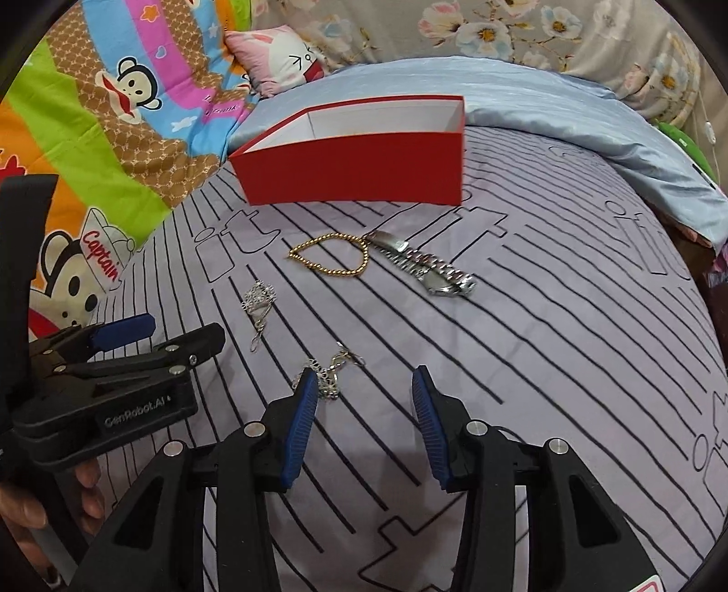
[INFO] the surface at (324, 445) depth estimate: 126mm.
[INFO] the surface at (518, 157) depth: 267mm.
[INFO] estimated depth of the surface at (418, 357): 147mm.
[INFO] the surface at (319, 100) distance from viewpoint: 485mm.
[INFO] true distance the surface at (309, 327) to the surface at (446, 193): 152mm.
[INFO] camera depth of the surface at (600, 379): 112mm.
